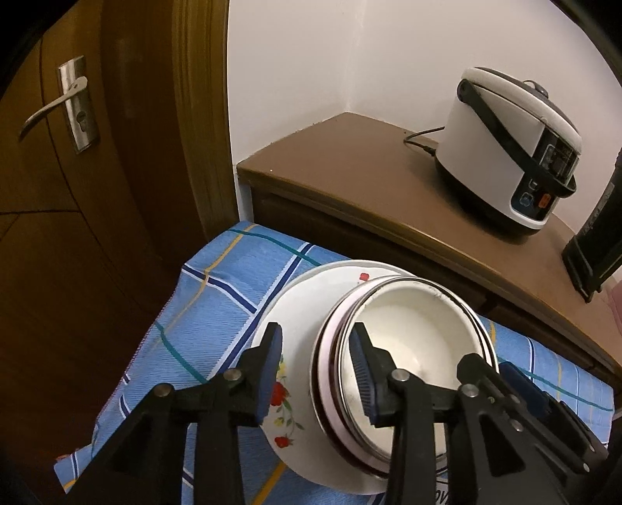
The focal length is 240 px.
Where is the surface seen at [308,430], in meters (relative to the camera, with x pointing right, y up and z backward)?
(-0.003, -0.105, -0.128)

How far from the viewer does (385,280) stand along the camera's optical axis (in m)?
0.13

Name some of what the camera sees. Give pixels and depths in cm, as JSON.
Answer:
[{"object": "floral plate", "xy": [295, 310], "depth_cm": 17.3}, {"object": "nested bowls", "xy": [411, 342], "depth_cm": 15.4}]

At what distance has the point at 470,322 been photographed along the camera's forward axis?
5.14 inches

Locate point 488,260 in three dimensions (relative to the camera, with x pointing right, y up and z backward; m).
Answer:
(0.200, 0.007, -0.218)

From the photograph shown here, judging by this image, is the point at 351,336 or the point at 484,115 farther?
the point at 484,115

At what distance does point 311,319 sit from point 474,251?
0.653ft

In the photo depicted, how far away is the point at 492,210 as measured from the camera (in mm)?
231

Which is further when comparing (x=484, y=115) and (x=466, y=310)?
(x=484, y=115)

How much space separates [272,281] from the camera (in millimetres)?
226

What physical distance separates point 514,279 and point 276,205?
0.32m

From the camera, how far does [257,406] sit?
0.07 m

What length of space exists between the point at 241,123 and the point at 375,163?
0.644 ft

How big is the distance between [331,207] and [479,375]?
223mm

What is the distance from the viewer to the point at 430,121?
1.454ft

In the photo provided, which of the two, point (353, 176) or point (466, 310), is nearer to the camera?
point (466, 310)

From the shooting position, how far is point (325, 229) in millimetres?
294

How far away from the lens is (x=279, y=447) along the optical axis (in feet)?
0.36
